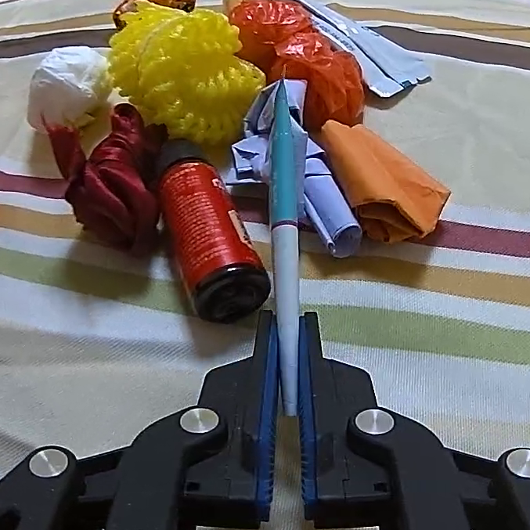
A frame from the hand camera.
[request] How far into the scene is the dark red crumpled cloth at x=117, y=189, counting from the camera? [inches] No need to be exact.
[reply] 6 in.
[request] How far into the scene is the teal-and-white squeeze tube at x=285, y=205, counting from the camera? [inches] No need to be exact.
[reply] 5 in.
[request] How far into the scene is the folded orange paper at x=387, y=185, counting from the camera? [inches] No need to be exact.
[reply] 6 in.
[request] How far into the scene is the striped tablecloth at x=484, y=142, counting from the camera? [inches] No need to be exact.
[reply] 8 in.
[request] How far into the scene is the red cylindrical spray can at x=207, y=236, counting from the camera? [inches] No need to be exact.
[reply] 5 in.
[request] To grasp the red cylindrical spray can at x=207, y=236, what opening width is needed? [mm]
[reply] 23 mm.
